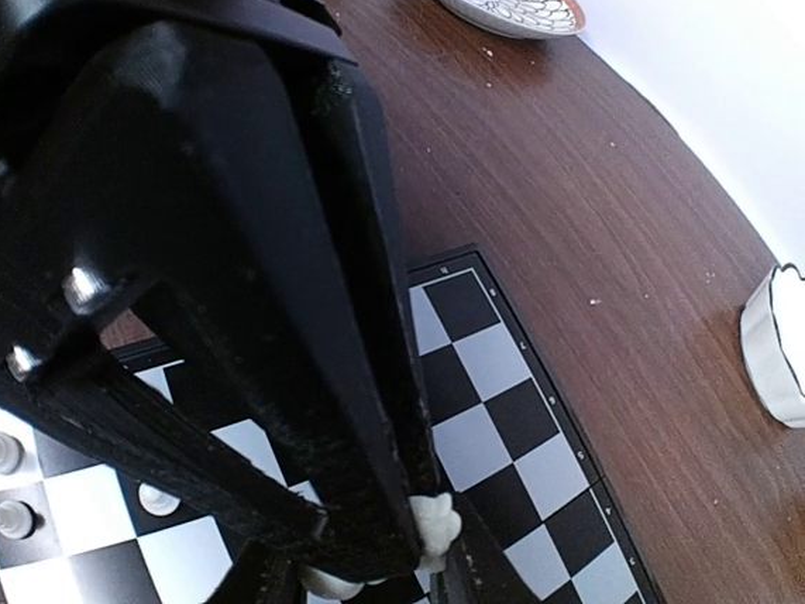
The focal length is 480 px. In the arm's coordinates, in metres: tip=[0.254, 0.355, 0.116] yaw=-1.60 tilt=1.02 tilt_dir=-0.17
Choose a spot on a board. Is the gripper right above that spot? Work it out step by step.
Board: pixel (512, 448)
Spot straight below the gripper: (313, 532)
Offset right in the image ≈ 0.087 m
Offset up in the image ≈ 0.035 m
Image right, in the arm's axes = (cos(yaw), sin(yaw)) = (cos(-1.60), sin(-1.60)) = (-0.029, -1.000)
Image up, in the arm's axes = (-sin(yaw), cos(yaw)) = (1.000, -0.029)
Move = offset right * image right + offset up * image up = 0.087 * (-0.029, -1.000) + 0.035 * (1.000, -0.029) = (0.032, -0.088) m
Target = tip + move = (0.254, 0.355) + (0.032, -0.088) = (0.286, 0.267) m
Distance to move = sqrt(0.032^2 + (-0.088)^2) = 0.094 m
Lined up (within 0.02 m)? 0.094 >= 0.02, so no
